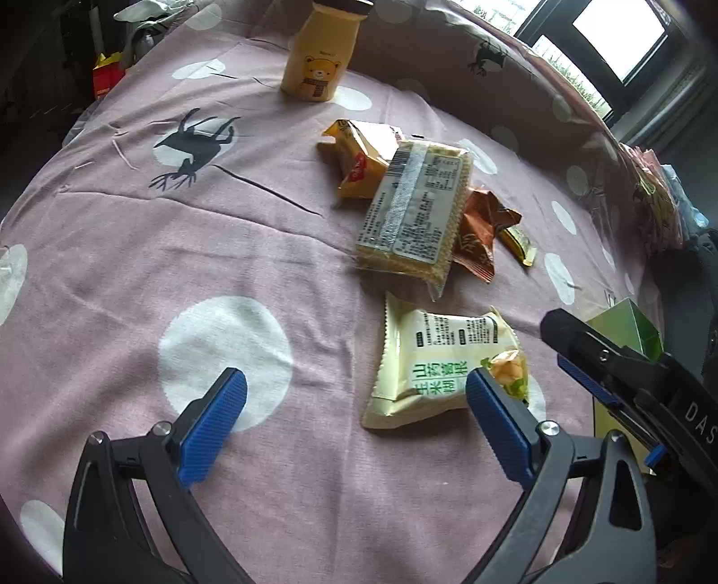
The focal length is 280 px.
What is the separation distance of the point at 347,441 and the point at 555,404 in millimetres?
185

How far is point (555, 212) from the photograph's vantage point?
351mm

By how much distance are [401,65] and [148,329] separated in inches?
19.95

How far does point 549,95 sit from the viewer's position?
35.0 centimetres

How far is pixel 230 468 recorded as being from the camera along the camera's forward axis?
9.6 cm

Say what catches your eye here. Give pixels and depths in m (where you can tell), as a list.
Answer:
- green box (628, 326)
- pale cream snack pouch (442, 359): 0.136 m
- yellow bear-print bottle (316, 58)
- small gold sachet (519, 245): 0.240 m
- pink polka-dot bedsheet (135, 251): 0.118 m
- crumpled brown-orange wrapper (482, 233): 0.172 m

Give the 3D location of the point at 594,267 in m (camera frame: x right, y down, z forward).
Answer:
(0.394, -0.044, 0.336)

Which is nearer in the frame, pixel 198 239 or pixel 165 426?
pixel 165 426

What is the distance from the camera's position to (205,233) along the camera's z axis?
5.60 inches

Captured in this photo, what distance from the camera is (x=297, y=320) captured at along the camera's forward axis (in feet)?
0.469

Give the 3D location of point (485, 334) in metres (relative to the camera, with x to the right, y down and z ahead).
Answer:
(0.072, 0.024, 0.145)

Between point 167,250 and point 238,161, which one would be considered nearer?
point 167,250

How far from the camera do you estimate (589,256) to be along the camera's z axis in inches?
13.57

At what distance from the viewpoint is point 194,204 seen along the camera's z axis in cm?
14.6

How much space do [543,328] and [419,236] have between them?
86 millimetres

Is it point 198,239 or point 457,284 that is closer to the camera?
point 198,239

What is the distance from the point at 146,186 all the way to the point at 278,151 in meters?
0.107

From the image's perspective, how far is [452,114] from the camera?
1.312ft
